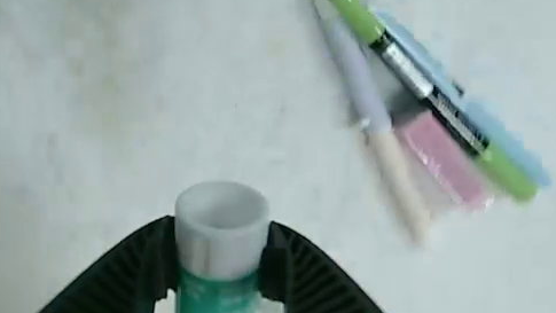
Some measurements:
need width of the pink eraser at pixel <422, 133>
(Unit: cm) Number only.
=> 1.8
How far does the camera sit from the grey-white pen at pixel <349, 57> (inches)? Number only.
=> 9.1
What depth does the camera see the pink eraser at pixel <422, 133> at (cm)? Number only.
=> 24.0
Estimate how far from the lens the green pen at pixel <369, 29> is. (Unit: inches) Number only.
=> 8.6
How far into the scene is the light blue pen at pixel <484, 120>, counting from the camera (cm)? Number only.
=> 24.0
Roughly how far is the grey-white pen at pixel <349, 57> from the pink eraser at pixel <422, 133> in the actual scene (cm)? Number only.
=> 5.0
